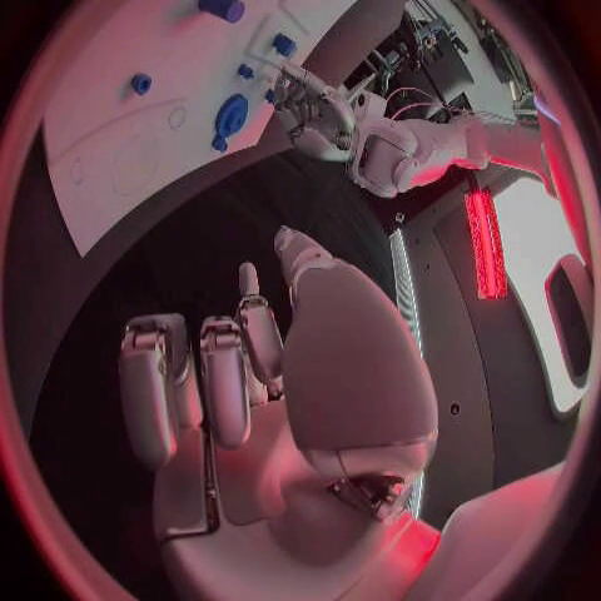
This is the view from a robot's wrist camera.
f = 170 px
**Which is at less depth: the spot at pixel x=163, y=167 or the spot at pixel x=205, y=133?
A. the spot at pixel x=205, y=133 B. the spot at pixel x=163, y=167**
B. the spot at pixel x=163, y=167

**Which is at less depth: the spot at pixel x=210, y=158 or the spot at pixel x=194, y=158?
A. the spot at pixel x=210, y=158 B. the spot at pixel x=194, y=158**
B. the spot at pixel x=194, y=158

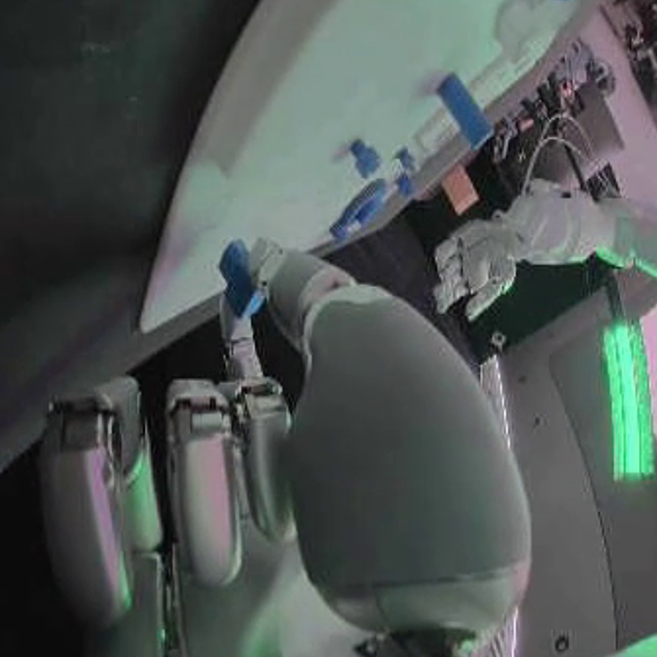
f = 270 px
**Which is at less depth: the spot at pixel x=501, y=146 or the spot at pixel x=520, y=426?
A. the spot at pixel x=520, y=426 B. the spot at pixel x=501, y=146**
B. the spot at pixel x=501, y=146

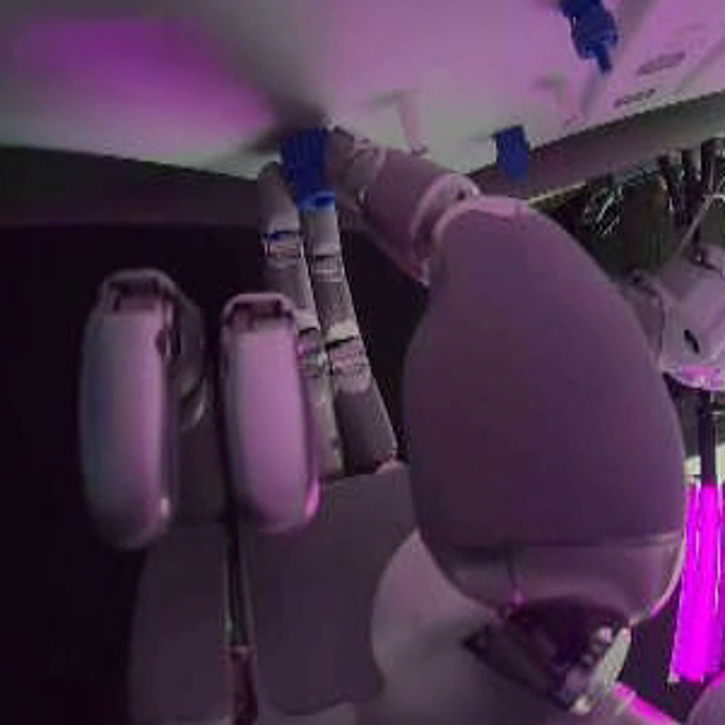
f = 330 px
**Which is at less depth: the spot at pixel x=485, y=75 or the spot at pixel x=225, y=39?
A. the spot at pixel x=225, y=39 B. the spot at pixel x=485, y=75**
A. the spot at pixel x=225, y=39

